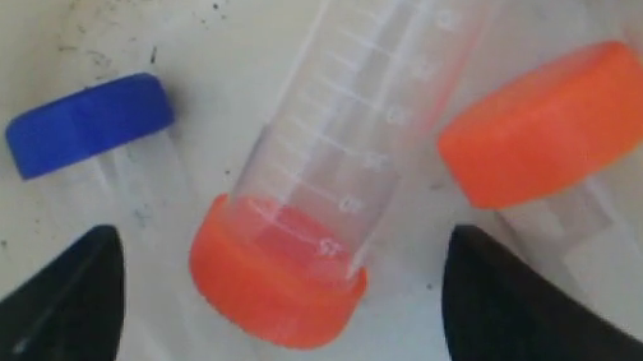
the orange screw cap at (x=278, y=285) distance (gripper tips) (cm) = 0.9
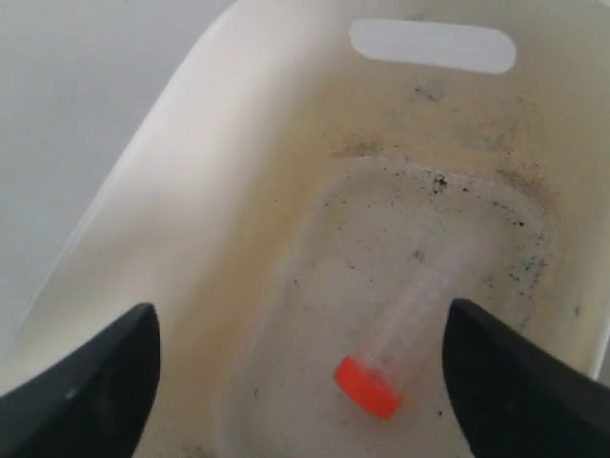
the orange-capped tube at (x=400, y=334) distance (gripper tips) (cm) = 15.7
